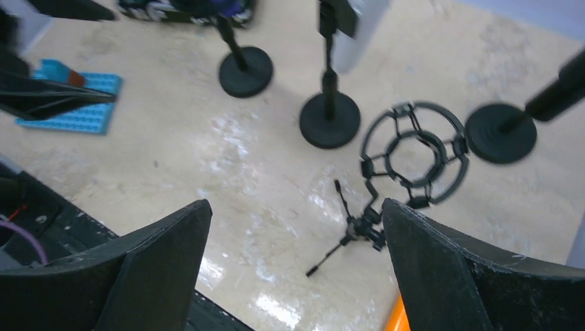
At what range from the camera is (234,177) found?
53.5 cm

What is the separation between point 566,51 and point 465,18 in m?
0.18

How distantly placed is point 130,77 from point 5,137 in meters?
0.28

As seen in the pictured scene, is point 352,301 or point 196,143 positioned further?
point 196,143

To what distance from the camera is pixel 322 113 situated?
531mm

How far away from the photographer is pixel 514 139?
0.48m

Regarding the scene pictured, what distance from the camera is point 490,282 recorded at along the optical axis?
7.1cm

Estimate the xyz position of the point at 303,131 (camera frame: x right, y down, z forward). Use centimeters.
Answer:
(0.9, -6.8, 53.2)

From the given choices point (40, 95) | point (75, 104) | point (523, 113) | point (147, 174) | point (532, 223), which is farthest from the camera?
point (147, 174)

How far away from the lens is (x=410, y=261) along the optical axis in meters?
0.12

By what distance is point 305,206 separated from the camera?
1.664 feet

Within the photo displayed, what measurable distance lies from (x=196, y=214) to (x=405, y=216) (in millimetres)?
87

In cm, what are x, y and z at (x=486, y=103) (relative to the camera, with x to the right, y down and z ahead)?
(32.9, -11.6, 51.9)

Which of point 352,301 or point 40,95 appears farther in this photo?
point 352,301

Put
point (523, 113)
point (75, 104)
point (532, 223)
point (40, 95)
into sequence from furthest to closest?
point (532, 223), point (523, 113), point (75, 104), point (40, 95)

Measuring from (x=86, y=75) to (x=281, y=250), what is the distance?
0.54 m

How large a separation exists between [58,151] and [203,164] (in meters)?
0.31

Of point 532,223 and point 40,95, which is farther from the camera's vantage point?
point 532,223

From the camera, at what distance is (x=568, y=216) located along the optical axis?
1.502 ft

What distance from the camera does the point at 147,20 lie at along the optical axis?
644 mm

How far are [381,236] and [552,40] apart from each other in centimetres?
54.5

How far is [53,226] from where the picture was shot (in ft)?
1.78

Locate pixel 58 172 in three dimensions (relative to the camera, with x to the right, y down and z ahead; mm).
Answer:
(-466, 6, 577)
